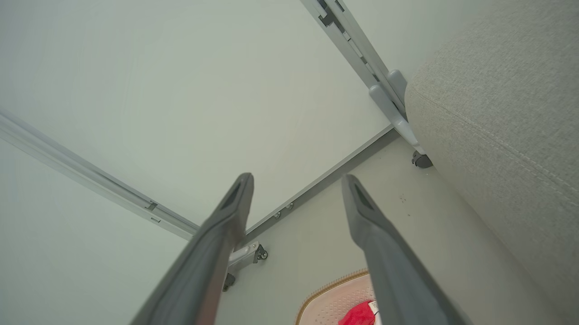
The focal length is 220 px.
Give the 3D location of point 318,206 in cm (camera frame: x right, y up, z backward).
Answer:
(12.5, -18.1, -90.9)

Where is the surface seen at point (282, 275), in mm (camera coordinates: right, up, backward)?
(-21, -422, -820)

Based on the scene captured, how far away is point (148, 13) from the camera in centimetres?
59.4

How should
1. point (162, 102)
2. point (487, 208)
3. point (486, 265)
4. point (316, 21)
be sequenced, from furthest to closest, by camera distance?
1. point (162, 102)
2. point (316, 21)
3. point (486, 265)
4. point (487, 208)

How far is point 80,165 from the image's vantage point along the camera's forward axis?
81.9cm

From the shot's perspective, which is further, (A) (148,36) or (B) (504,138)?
(A) (148,36)

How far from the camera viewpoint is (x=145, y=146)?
0.816m

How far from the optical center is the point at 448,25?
599 mm

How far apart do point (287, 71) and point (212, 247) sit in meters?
0.682

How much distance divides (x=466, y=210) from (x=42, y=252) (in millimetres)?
1181

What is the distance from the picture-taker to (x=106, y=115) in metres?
0.748

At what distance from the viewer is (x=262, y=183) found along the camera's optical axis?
3.004 ft

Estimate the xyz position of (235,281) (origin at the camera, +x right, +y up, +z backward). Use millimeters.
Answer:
(-244, -556, -1020)

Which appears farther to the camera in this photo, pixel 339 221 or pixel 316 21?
pixel 339 221

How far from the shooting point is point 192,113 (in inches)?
29.60

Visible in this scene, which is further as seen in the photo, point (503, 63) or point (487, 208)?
point (487, 208)

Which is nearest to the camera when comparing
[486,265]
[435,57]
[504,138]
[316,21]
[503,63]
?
[504,138]

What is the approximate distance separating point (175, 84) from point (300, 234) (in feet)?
2.299

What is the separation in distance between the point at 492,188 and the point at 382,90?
1.723ft

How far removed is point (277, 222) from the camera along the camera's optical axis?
3.501ft

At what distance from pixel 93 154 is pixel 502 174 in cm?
115.1

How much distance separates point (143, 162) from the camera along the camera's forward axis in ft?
2.809

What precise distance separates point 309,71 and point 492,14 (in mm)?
446
